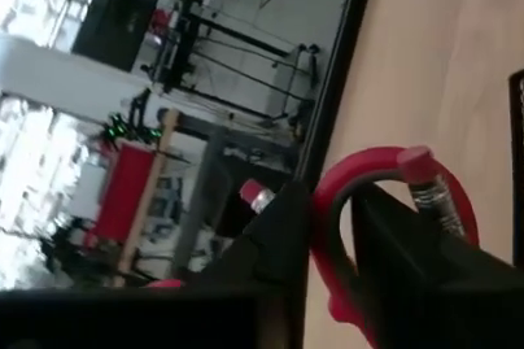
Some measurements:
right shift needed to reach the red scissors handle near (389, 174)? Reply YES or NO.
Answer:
YES
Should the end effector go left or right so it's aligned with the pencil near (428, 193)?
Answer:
right
